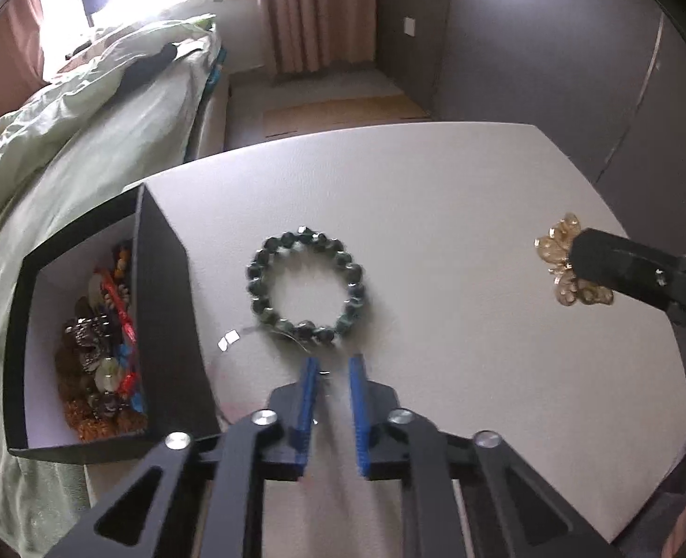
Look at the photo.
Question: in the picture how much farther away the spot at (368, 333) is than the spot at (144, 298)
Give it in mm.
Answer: approximately 50 millimetres

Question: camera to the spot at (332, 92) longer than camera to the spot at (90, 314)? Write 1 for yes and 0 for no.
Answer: 1

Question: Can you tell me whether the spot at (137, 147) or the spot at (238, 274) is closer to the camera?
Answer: the spot at (238, 274)

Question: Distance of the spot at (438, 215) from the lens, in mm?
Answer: approximately 172 millimetres

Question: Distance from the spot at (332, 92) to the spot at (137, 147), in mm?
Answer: approximately 1185 millimetres

